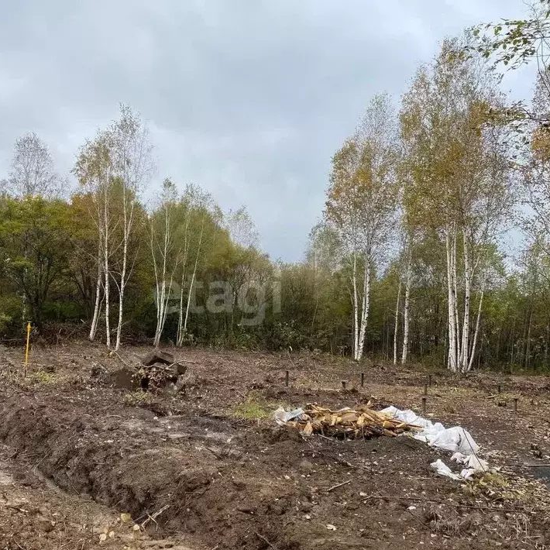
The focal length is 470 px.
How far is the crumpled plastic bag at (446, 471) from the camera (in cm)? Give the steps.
Endpoints: (435, 460), (461, 480)
True span ~ 37.0 cm
Span in the image = sqrt((461 - 435)**2 + (480 - 460)**2) = 33 px
Distance = focal length * true span / span in the image = 470 * 37.0 / 33 = 527.0 cm
